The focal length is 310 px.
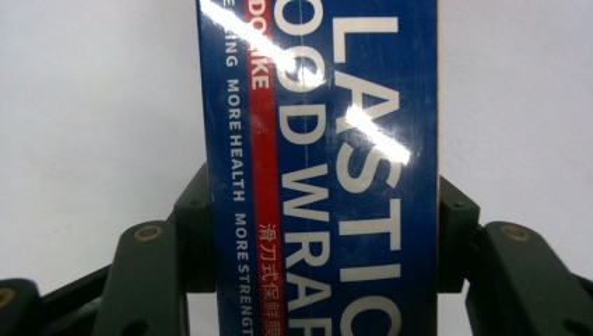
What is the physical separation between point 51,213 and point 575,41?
0.277 meters

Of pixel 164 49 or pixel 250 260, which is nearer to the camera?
pixel 250 260

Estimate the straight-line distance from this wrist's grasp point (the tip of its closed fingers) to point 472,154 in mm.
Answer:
92

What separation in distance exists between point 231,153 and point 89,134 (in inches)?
4.73

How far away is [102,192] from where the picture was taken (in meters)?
0.153

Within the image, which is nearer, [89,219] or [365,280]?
[365,280]

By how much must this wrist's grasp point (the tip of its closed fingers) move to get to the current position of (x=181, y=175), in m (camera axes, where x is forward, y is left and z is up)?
(0.040, 0.066, 0.003)

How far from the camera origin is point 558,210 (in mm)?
158

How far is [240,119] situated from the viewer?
6.8 cm

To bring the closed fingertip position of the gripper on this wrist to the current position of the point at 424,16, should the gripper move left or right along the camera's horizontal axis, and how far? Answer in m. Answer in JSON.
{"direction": "right", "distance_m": 0.019}

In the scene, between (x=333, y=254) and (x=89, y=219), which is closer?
(x=333, y=254)

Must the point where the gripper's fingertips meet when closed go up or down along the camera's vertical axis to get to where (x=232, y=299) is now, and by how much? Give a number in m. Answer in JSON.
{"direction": "down", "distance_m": 0.025}

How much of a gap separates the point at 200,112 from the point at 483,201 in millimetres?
151

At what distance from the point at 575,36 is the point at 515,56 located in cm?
3.1

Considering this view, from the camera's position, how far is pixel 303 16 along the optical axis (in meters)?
0.065

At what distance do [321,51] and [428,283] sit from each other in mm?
60

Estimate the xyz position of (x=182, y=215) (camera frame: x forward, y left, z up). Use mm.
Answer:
(73, 27, -11)

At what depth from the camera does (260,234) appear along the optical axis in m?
0.072

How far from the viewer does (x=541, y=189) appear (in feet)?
0.515

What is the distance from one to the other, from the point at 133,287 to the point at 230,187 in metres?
0.027

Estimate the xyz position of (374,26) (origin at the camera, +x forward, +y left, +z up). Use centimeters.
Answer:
(6.5, -1.7, 3.0)

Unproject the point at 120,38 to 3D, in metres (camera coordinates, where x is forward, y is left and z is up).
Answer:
(0.146, 0.084, 0.062)

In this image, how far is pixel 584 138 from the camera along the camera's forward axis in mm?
155

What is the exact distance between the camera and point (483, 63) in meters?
0.150

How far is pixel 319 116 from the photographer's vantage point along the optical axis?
6.8 centimetres
